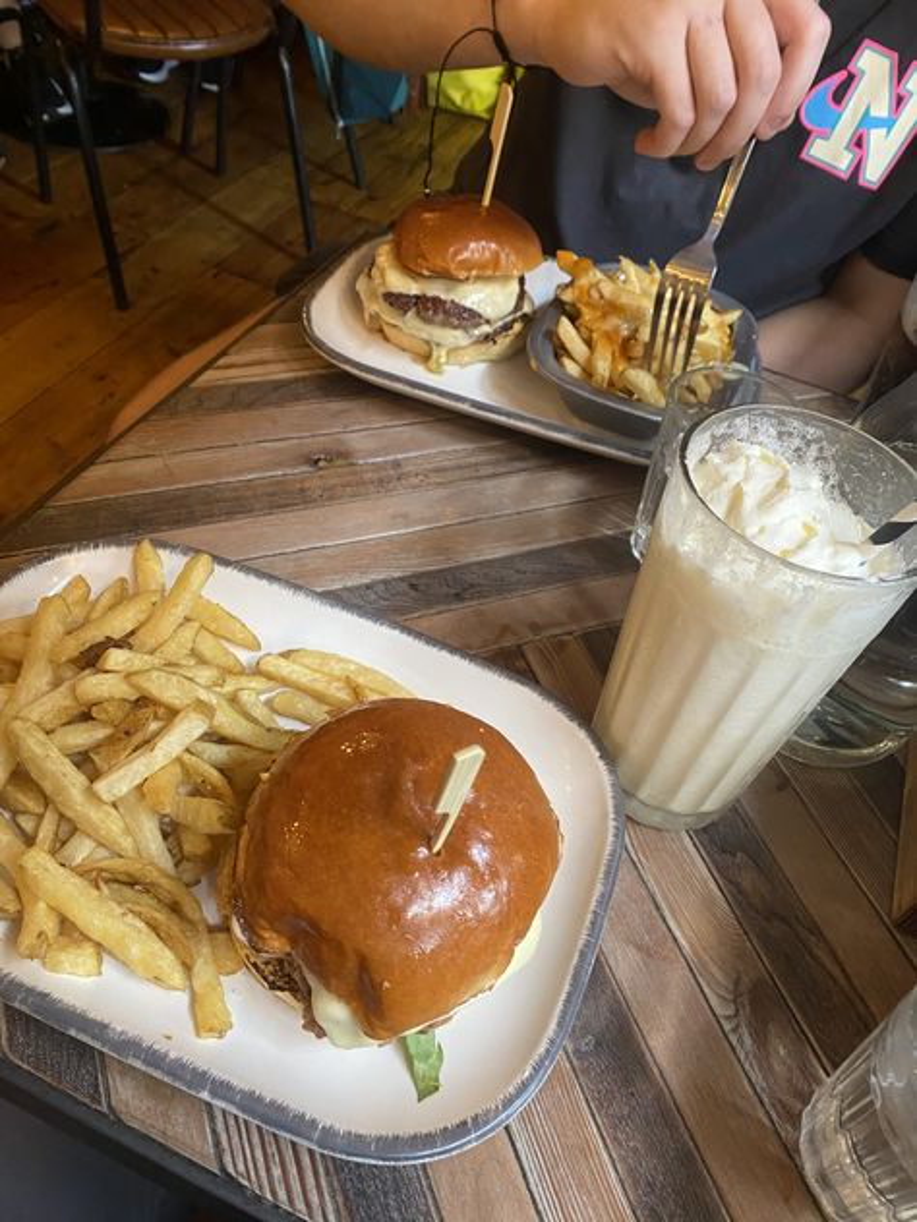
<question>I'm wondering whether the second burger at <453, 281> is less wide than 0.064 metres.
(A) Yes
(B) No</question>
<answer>(B) No</answer>
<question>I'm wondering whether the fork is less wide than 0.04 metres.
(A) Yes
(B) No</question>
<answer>(A) Yes</answer>
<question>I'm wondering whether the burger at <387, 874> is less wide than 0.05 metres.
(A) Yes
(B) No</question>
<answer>(B) No</answer>
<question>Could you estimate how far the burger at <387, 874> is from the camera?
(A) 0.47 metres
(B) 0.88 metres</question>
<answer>(A) 0.47 metres</answer>
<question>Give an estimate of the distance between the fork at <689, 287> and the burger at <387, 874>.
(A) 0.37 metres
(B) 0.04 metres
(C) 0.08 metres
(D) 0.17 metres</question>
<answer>(A) 0.37 metres</answer>
